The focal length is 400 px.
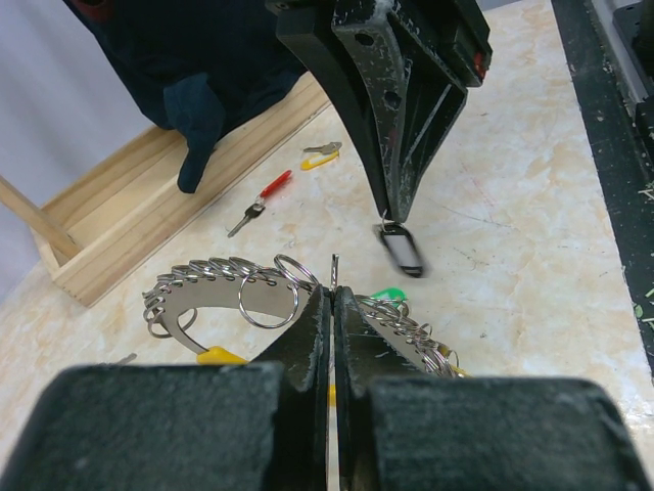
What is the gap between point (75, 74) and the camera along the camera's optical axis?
2.124 ft

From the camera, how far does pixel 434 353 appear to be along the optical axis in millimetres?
167

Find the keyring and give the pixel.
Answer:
[209,292]

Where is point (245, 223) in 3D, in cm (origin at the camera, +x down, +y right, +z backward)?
(-2.5, -9.7, -44.7)

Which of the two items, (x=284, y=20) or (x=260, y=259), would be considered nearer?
(x=284, y=20)

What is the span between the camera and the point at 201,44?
1.700ft

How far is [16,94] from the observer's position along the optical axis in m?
0.58

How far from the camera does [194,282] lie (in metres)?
0.16

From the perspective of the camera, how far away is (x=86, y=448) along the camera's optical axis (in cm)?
3.0

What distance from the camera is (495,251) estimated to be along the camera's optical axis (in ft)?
0.99

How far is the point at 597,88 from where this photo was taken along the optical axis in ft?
1.32

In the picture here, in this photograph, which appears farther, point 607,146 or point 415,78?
point 607,146

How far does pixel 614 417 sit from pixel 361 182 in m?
0.40

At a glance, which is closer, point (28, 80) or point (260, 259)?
point (260, 259)

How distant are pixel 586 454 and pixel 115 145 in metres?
0.82

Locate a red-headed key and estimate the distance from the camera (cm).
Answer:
(268,193), 46.3 cm

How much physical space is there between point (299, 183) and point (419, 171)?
251mm

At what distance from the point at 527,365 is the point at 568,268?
78 millimetres

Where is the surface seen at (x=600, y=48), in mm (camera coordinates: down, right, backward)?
(-223, 303, -445)
